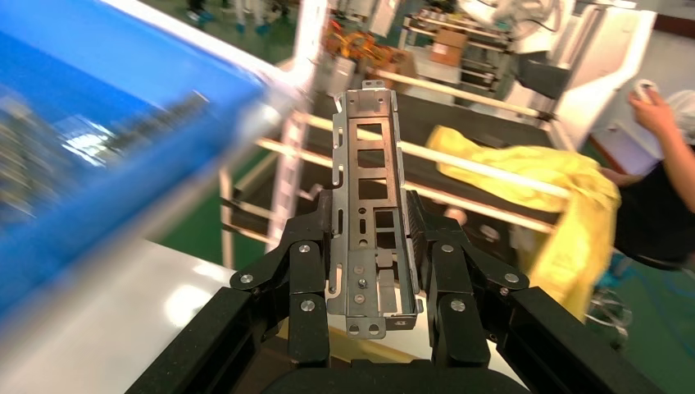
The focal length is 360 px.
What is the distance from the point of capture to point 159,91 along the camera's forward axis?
1.147 feet

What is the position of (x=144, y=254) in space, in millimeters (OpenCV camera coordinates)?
(-350, 92, 609)

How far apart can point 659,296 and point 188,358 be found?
2.901 m

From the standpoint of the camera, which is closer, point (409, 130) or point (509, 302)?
point (509, 302)

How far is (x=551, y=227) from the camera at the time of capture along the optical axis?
0.987m

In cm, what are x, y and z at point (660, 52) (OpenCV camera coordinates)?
(281.4, -133.8, 319.5)

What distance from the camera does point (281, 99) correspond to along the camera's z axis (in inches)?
17.33

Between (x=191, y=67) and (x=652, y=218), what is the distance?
157.2 cm

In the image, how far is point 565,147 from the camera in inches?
49.65

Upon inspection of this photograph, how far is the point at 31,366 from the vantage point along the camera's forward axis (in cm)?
43.7

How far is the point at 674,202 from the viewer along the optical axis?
1215mm

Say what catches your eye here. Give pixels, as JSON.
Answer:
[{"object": "grey bracket", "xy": [369, 204]}]

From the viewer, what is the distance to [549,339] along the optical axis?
87mm

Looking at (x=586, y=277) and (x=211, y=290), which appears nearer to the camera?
(x=211, y=290)

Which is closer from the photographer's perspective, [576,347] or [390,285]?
[576,347]

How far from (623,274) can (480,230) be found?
712mm

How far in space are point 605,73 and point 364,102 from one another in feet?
7.004

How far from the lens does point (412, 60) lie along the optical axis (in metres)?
1.770
